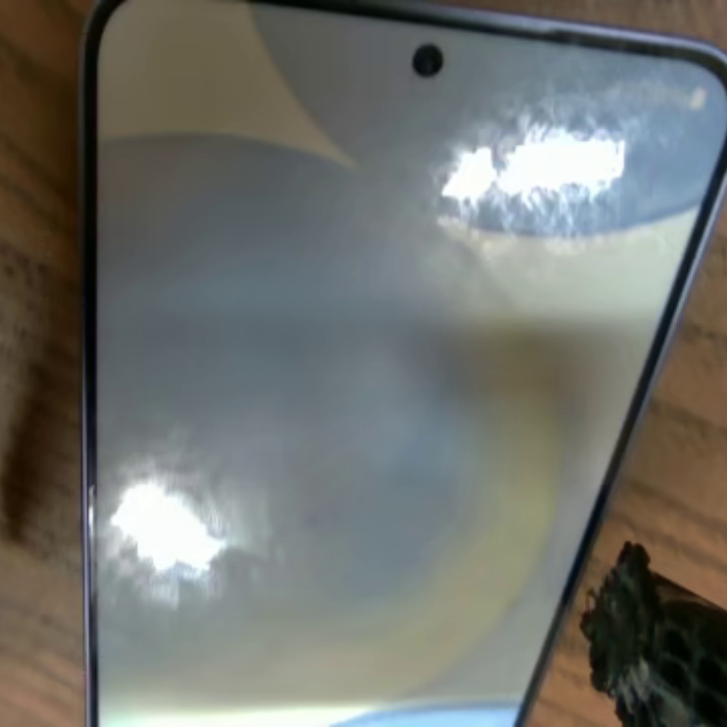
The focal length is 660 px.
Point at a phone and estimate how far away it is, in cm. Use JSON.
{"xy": [398, 364], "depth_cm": 9.0}
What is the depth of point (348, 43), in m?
0.076
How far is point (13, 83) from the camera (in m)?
0.079
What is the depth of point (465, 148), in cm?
8.0
